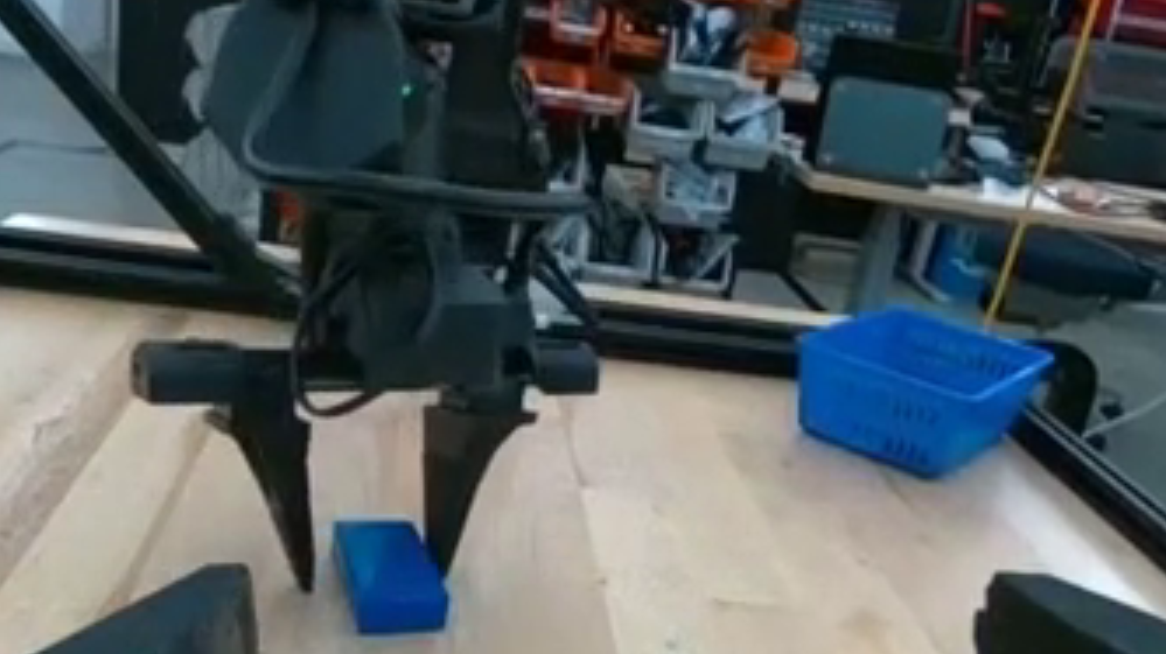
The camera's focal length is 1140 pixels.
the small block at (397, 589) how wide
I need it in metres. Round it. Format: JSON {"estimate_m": 0.04}
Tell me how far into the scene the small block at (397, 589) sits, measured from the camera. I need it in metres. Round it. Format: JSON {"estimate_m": 0.44}
